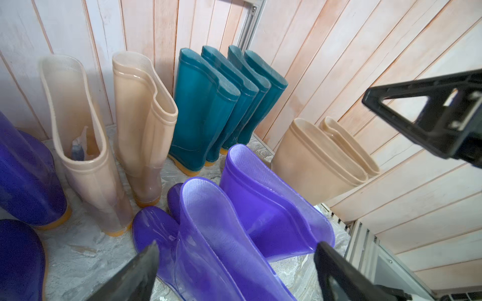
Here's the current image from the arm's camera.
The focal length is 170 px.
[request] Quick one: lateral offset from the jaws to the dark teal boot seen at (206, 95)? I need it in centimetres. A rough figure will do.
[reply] 6 cm to the left
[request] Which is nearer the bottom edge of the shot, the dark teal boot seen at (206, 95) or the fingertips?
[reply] The fingertips
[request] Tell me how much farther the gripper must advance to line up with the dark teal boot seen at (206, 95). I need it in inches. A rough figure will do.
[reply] Roughly 12 in
